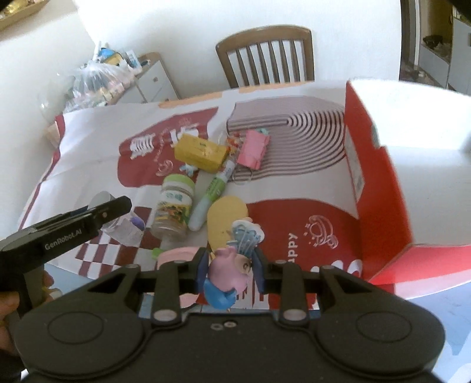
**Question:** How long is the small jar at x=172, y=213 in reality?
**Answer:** 8.4 cm

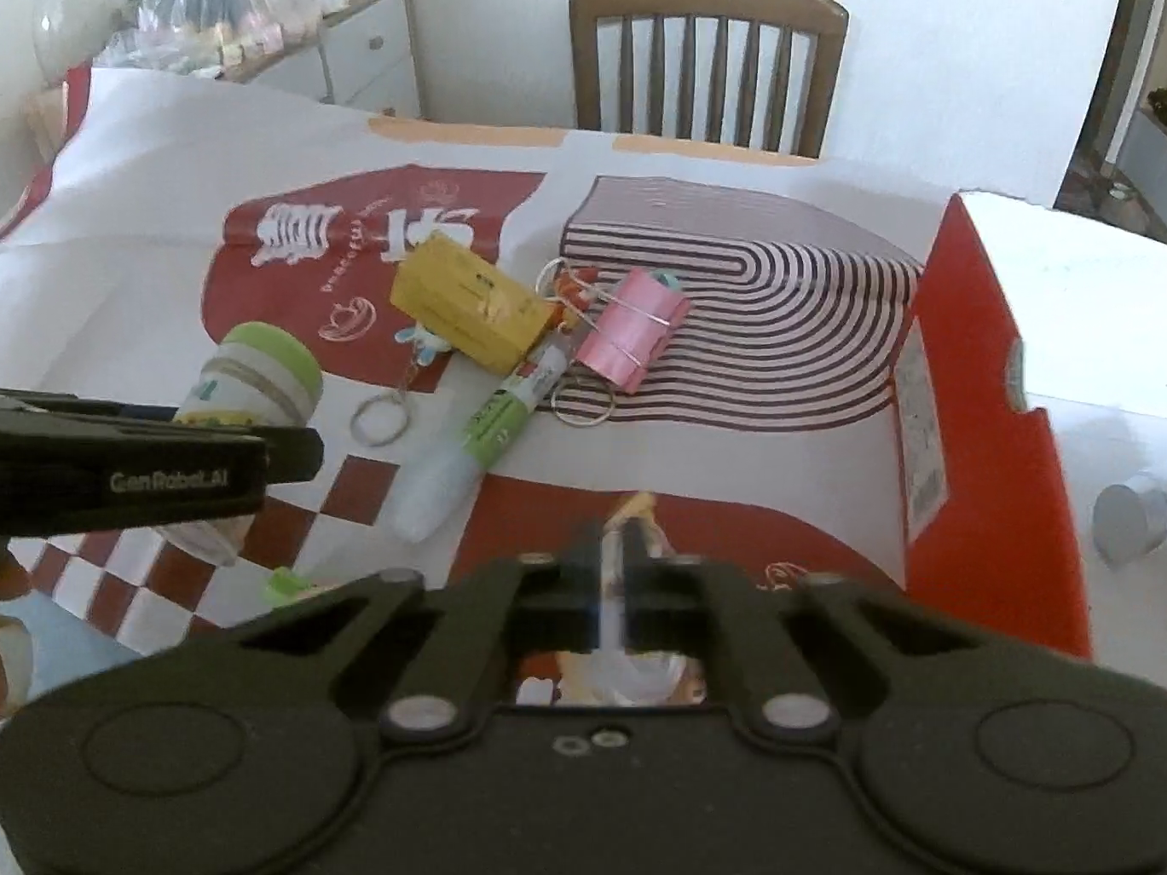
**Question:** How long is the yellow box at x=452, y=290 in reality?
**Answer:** 7.2 cm

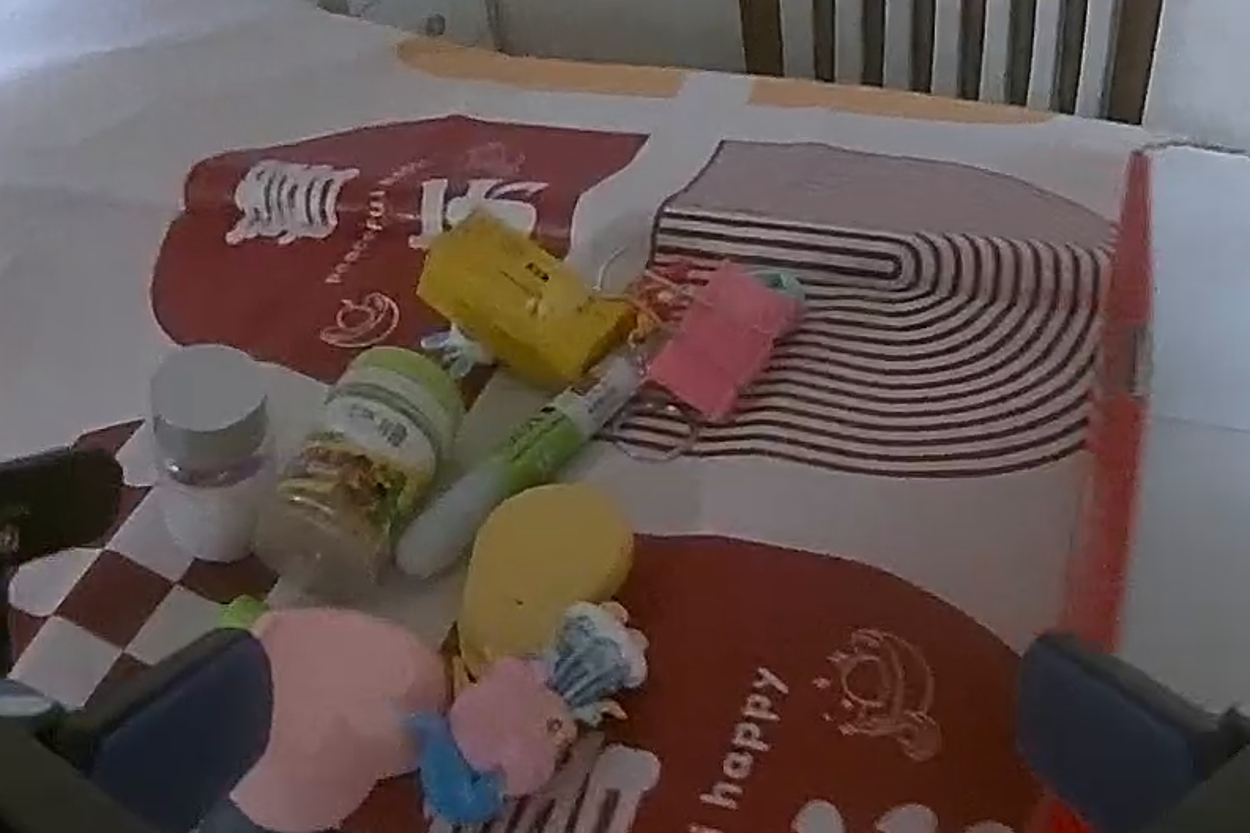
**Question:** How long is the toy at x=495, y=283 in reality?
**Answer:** 7.5 cm

